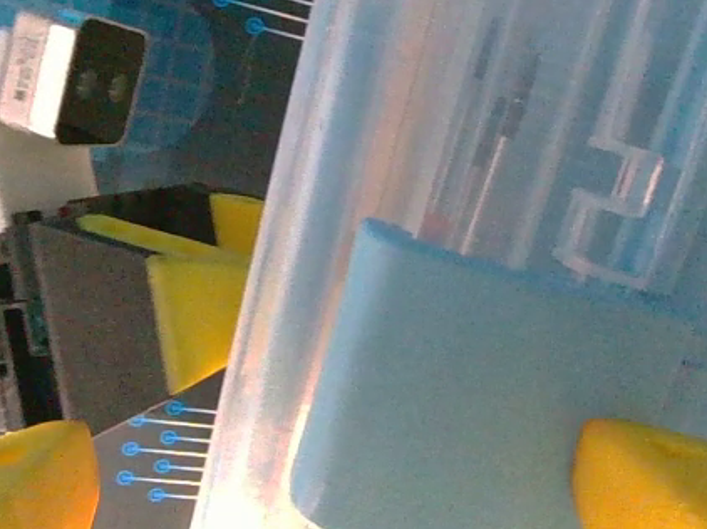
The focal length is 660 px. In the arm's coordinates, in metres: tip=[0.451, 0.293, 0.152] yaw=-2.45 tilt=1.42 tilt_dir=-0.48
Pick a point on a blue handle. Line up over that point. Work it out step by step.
Blue handle: pixel (490, 424)
Spot straight below the gripper: (438, 467)
Error right in the image ≈ 0.010 m
Error up in the image ≈ 0.003 m
Image right, in the arm's axes = (cos(yaw), sin(yaw)) = (cos(-2.45), sin(-2.45)) = (-0.770, -0.638)
Image up, in the arm's axes = (-sin(yaw), cos(yaw)) = (0.638, -0.770)
Move = error right · image right + error up · image up = 0.010 · (-0.770, -0.638) + 0.003 · (0.638, -0.770) = (-0.006, -0.009) m
New position = tip + move = (0.451, 0.293) + (-0.006, -0.009) = (0.445, 0.284) m
Distance to move = √((-0.006)² + (-0.009)²) = 0.011 m
Lined up to begin with (within 0.02 m)? 0.011 < 0.02, so yes
